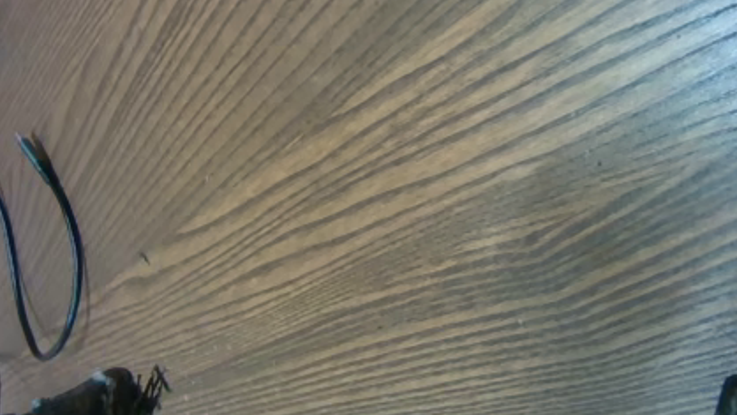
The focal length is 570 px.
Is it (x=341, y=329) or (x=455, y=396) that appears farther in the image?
(x=341, y=329)

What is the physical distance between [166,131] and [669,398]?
10.40 inches

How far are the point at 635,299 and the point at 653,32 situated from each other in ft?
0.251

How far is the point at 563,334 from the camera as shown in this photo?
18.0cm

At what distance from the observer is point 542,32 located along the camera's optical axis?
166mm

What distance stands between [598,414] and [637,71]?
0.107 metres

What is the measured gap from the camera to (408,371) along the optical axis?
0.229 meters

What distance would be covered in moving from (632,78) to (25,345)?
0.535 m

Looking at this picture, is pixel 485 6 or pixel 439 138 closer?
pixel 485 6

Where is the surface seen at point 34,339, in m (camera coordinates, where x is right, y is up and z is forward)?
(-0.267, -0.107, 0.500)

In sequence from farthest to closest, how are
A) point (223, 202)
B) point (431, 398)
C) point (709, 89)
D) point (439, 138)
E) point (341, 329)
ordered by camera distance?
1. point (223, 202)
2. point (341, 329)
3. point (431, 398)
4. point (439, 138)
5. point (709, 89)

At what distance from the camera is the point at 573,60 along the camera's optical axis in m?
0.161

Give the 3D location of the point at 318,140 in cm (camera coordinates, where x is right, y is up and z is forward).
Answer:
(-2.0, 2.8, 23.9)

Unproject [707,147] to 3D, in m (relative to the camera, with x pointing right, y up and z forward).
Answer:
(0.090, 0.016, 0.141)

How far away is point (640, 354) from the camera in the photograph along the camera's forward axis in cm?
16.4

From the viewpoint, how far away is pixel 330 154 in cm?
23.6

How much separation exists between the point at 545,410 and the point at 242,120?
0.585 ft

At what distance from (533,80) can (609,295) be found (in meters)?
0.070

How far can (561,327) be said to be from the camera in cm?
18.0

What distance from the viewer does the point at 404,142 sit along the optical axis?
0.685 feet

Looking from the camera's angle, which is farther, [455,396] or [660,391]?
[455,396]

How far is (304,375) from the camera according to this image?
0.274 m

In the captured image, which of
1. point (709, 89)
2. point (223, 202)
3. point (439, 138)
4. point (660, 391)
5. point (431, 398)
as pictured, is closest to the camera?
point (709, 89)
